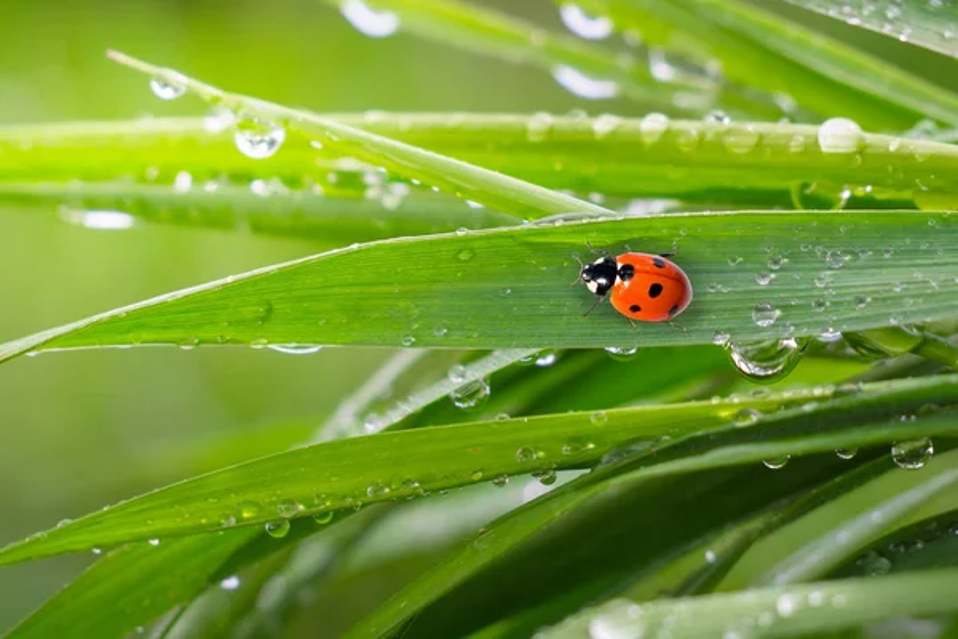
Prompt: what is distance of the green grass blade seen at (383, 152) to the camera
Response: approximately 0.087 meters

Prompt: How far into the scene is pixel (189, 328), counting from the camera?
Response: approximately 0.079 meters

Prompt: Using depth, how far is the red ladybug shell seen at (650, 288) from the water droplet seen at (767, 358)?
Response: approximately 0.010 meters

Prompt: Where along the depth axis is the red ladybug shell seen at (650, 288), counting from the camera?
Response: approximately 0.085 meters

